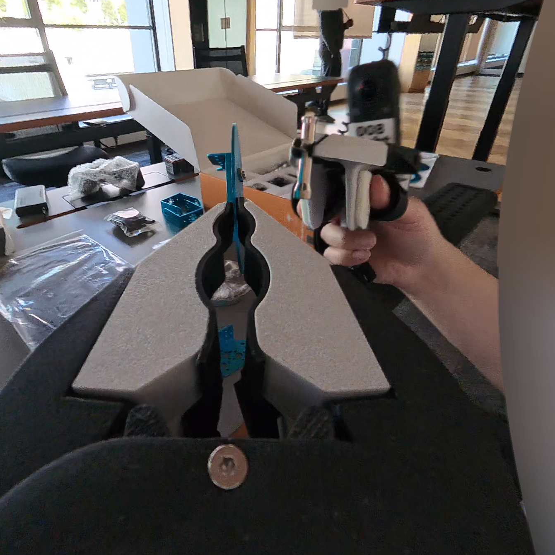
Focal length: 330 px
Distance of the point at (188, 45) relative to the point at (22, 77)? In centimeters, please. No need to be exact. About 199 centimeters.
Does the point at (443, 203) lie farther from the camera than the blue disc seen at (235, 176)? Yes.
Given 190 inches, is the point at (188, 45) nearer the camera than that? Yes.
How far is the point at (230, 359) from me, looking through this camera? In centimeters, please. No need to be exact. About 37 centimeters.
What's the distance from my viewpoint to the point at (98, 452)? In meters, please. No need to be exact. About 0.05 meters.
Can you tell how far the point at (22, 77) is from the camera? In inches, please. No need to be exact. About 64 inches.
